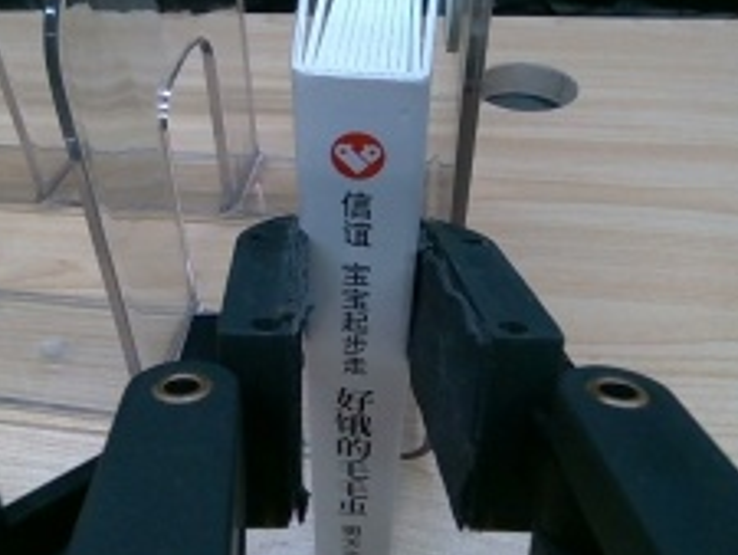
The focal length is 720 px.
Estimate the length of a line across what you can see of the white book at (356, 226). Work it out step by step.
True span ≈ 1.5 cm
Endpoints: (303, 222), (417, 231)
Span in pixels = √((417 - 303)² + (231 - 222)²) = 114 px
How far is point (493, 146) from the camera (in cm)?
31.0
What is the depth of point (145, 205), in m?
0.185
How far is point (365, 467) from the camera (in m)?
0.127
